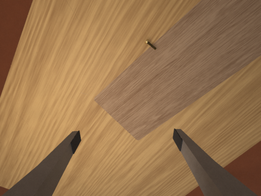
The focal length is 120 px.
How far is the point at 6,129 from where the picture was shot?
0.374 m

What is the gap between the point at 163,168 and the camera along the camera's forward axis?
43.7 centimetres

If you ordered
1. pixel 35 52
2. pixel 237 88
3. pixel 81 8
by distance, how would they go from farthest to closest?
pixel 237 88 → pixel 35 52 → pixel 81 8

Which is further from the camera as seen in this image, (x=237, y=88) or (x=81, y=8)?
(x=237, y=88)

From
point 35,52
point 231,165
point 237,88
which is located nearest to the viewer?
point 35,52

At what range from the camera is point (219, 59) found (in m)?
0.299

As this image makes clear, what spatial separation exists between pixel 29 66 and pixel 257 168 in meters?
2.317

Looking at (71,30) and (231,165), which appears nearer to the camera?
(71,30)

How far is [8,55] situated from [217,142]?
4.881 ft

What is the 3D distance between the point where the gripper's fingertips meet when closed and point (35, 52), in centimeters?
33.0

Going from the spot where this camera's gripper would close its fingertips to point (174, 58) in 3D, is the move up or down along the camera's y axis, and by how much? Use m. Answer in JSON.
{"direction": "up", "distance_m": 0.135}

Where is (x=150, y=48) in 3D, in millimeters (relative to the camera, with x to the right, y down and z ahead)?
(48, -122, 289)

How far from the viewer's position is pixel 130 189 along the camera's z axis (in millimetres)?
480

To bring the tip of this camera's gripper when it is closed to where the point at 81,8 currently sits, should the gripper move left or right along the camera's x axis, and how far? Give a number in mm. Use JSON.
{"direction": "left", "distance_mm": 106}

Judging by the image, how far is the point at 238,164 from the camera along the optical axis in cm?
139.6

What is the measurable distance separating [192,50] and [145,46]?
0.385 feet

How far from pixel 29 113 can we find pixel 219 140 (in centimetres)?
61.1

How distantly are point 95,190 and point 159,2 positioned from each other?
662 millimetres

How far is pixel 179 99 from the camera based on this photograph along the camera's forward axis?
338mm

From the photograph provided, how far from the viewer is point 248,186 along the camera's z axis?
1.539m

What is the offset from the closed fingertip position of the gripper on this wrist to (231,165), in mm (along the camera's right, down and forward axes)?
(1211, 767, 1287)

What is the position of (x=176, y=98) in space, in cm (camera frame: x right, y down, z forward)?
(13.2, 0.2, 33.7)

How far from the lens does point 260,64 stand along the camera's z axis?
0.998ft

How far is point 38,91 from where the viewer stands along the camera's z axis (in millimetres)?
329

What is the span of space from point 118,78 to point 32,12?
24.0 cm

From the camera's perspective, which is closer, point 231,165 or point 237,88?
point 237,88

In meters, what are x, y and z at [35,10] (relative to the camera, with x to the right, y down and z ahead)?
(-0.213, -0.195, 0.261)
